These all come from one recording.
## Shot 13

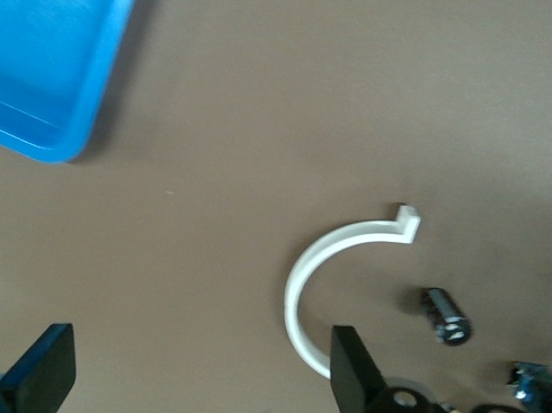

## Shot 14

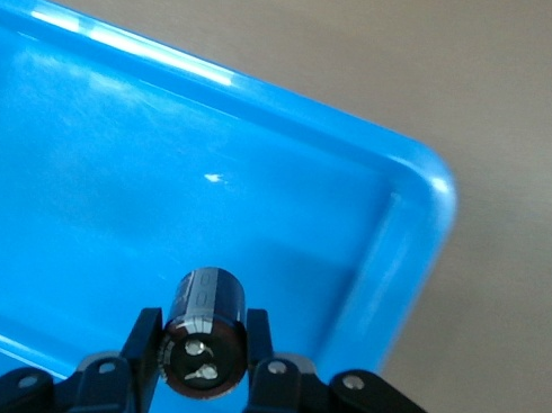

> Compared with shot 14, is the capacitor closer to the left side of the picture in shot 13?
no
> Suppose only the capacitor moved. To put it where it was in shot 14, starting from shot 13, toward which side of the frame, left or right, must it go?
left
